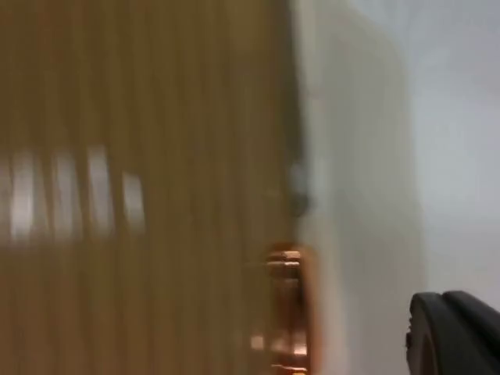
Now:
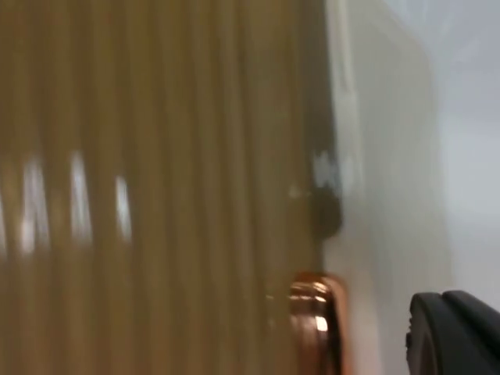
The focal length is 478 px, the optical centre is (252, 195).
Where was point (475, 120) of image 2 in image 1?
[447, 119]
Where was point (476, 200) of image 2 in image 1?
[447, 190]
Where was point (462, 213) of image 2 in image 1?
[435, 202]
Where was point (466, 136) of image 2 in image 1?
[439, 133]
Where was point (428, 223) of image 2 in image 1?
[405, 211]
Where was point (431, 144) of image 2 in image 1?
[409, 141]
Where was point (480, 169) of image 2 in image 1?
[451, 163]
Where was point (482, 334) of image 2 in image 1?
on the gripper
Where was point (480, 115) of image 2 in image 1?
[452, 114]
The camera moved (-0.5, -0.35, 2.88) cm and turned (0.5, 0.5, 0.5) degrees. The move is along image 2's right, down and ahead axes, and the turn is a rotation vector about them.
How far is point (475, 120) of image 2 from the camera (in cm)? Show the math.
Same point in image 1: (447, 119)
Lens distortion: small
Without the rotation = (447, 119) rotated by (-0.5, -0.5, -0.5) degrees = (441, 122)
Disparity in x = 441 - 475 = -34 px
Pixels from centre = 441 - 252 = 189 px
Depth = (focal length * move right - pixels from centre * move ahead) / disparity = (478 * (-0.5) - 189 * 2.88) / (-34) = (-239 - 544.32) / (-34) = -783.32 / (-34) = 23.0 cm
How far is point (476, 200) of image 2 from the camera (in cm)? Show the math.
Same point in image 1: (447, 190)
Lens distortion: small
Without the rotation = (447, 190) rotated by (-0.5, -0.5, -0.5) degrees = (442, 193)
Disparity in x = 442 - 476 = -34 px
Pixels from centre = 442 - 252 = 190 px
Depth = (focal length * move right - pixels from centre * move ahead) / disparity = (478 * (-0.5) - 190 * 2.88) / (-34) = (-239 - 547.2) / (-34) = -786.2 / (-34) = 23.1 cm
